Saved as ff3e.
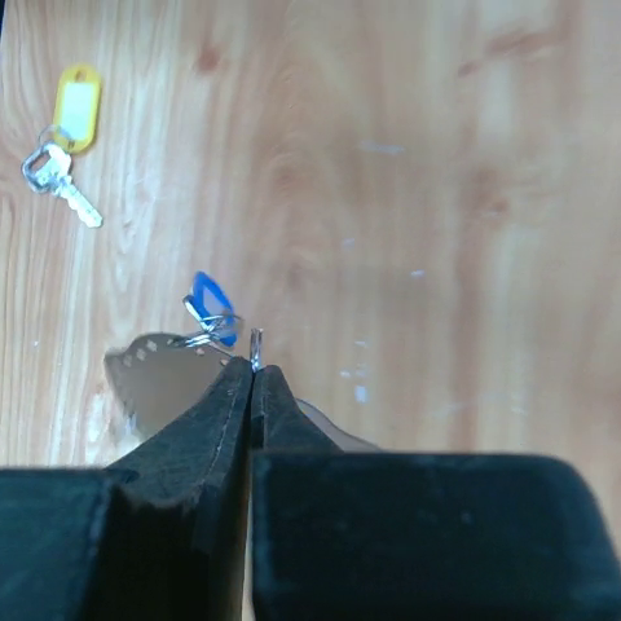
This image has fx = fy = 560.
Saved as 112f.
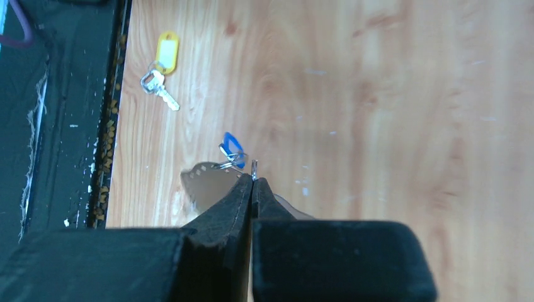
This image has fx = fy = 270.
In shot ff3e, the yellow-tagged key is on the left.
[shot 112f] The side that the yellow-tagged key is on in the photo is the left.
